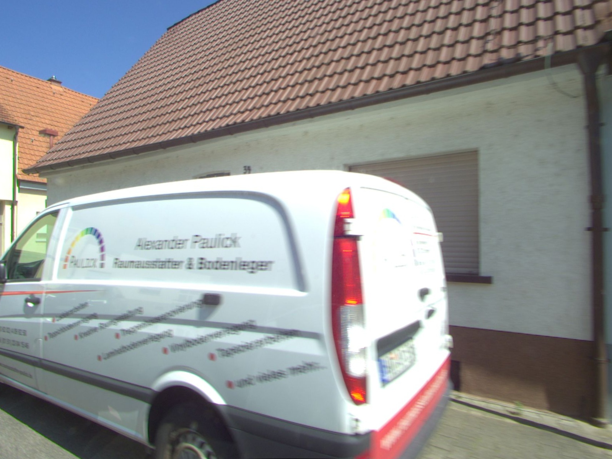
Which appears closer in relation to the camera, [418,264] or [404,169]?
[418,264]

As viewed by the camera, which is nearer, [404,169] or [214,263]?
[214,263]

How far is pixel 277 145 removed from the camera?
5.34 metres

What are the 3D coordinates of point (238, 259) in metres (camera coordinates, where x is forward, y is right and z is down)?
(1.86, -0.34, 0.15)

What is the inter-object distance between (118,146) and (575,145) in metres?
7.21

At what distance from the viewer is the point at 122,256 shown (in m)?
2.40

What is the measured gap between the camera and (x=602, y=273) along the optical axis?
3361mm

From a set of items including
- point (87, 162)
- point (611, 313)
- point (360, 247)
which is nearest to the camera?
point (360, 247)

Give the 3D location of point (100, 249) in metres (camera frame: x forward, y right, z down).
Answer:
(2.53, -1.42, 0.13)

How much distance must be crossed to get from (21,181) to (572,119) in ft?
64.7

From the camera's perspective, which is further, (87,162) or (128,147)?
(87,162)

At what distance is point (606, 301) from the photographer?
11.0 feet

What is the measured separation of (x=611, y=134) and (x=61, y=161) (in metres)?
9.46

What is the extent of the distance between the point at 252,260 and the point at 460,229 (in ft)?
10.4

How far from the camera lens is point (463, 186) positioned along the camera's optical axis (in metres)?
4.24

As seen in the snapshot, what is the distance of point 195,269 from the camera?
6.60 feet

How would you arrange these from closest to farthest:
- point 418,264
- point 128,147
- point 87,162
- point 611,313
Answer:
point 418,264
point 611,313
point 128,147
point 87,162

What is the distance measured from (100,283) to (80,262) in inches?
13.7

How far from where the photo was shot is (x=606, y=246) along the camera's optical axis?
3.38 meters

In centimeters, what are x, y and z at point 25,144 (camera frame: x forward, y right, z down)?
(1742, -1334, -387)

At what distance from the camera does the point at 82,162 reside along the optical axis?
750 cm

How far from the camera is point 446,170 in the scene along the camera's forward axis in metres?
4.35

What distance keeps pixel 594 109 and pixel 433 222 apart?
196 centimetres
